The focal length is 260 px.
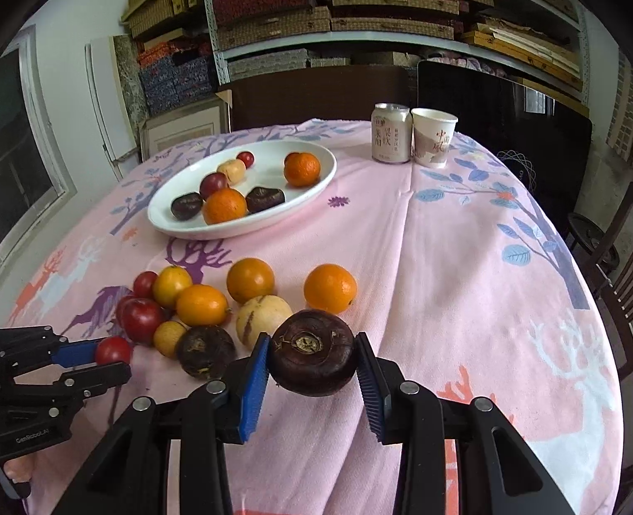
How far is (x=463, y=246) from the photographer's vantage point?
0.216 metres

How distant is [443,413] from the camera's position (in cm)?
6.6

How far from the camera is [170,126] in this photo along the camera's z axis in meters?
1.106

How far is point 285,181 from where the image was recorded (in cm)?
33.5

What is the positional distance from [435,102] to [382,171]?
803 mm

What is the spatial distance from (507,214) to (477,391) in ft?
0.688

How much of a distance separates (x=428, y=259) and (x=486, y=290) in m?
0.060

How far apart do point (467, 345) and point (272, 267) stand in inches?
6.81

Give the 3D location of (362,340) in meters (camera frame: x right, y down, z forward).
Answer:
(0.021, 0.038, 0.111)

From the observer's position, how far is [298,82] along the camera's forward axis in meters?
0.958

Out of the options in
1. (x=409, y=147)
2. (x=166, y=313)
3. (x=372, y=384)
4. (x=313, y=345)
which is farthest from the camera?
(x=409, y=147)

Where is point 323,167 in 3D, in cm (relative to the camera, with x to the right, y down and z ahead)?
(0.9, -11.7, 31.6)

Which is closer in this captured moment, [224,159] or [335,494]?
[335,494]

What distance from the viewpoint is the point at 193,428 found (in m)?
0.054

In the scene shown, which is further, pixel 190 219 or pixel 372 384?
pixel 190 219

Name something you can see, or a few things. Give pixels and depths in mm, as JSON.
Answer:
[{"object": "dark brown round fruit", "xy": [312, 352], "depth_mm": 104}]

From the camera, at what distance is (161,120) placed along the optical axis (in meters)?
1.093

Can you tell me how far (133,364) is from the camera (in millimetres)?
161
